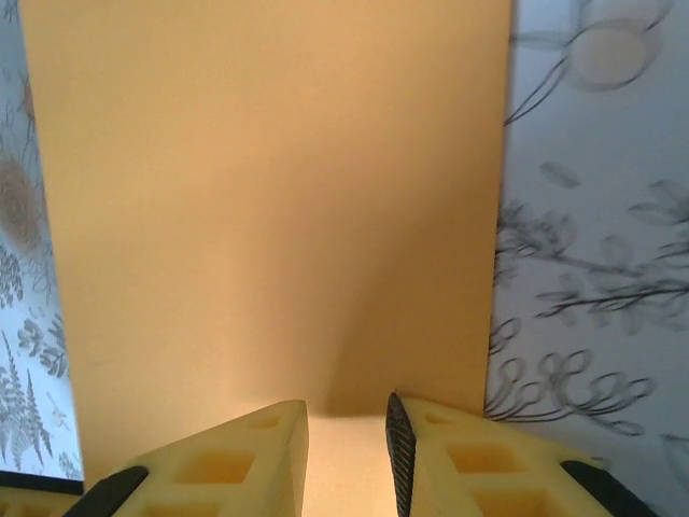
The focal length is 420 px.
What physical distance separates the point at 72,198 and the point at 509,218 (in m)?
0.131

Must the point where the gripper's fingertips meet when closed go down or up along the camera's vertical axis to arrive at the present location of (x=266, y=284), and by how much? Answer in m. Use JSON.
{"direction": "up", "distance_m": 0.029}

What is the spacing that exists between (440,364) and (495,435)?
0.056 ft

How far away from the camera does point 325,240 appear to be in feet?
0.297

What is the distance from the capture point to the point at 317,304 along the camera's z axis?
0.095m

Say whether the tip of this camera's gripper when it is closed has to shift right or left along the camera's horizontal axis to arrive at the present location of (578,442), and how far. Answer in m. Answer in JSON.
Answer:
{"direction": "right", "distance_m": 0.040}

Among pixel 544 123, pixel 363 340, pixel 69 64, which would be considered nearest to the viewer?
pixel 544 123

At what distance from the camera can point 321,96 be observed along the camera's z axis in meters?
0.084

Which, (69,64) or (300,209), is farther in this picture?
(69,64)

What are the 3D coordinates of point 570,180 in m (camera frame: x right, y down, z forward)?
(0.035, -0.012, 0.067)

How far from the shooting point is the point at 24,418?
0.232 metres

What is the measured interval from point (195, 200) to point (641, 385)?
0.102 meters

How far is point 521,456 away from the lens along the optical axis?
0.066m

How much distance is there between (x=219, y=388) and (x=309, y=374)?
0.033 meters

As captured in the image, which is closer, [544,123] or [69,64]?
[544,123]

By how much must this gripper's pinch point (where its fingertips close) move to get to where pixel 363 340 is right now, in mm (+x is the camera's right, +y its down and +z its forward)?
(2, -18, -2)

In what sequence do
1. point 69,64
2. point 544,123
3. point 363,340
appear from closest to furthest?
1. point 544,123
2. point 363,340
3. point 69,64

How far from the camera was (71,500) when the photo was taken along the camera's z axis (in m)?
0.122

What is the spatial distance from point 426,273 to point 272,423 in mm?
41

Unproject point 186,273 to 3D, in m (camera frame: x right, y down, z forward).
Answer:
(-0.044, 0.004, 0.114)

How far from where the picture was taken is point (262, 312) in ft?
0.341

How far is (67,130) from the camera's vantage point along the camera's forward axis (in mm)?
128

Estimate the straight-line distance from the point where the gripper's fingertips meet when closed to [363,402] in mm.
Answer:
4

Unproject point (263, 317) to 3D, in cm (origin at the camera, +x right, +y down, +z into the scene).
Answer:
(-2.1, 1.5, 10.4)

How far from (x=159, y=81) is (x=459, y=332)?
94 millimetres

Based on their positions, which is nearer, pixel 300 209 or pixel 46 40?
pixel 300 209

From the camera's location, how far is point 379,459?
0.097m
